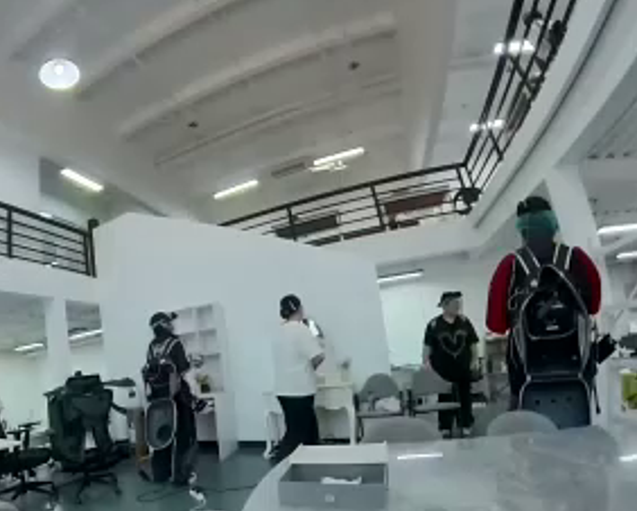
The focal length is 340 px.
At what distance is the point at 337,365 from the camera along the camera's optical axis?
3900 mm

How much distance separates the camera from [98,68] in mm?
4933

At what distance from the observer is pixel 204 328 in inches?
161.51

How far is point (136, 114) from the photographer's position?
6132mm

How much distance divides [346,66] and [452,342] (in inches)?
199.03

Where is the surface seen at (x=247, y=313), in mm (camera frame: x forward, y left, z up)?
(4183, 847, -689)

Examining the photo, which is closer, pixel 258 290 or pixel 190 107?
pixel 258 290

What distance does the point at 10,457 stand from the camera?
5.709 ft

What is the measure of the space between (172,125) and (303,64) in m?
2.740

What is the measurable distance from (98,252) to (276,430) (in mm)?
3959

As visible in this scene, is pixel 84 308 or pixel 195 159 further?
pixel 195 159

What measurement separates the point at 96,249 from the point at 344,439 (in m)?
4.650

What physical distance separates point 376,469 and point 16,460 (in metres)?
3.125

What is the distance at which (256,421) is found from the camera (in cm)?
377.8

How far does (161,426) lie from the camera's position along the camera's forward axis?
2451 mm

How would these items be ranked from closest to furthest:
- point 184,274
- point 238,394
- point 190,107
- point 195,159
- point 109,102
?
point 238,394 < point 184,274 < point 109,102 < point 190,107 < point 195,159

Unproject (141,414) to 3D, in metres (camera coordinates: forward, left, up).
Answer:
(3.465, 2.082, -1.914)

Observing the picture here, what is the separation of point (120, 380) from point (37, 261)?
7.249 feet

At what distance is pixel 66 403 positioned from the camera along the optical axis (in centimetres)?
205.2

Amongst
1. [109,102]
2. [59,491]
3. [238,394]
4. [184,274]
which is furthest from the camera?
[109,102]

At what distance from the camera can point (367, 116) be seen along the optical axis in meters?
7.758

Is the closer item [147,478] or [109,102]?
[147,478]

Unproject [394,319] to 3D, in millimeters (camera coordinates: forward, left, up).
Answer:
(6307, -1344, -1070)
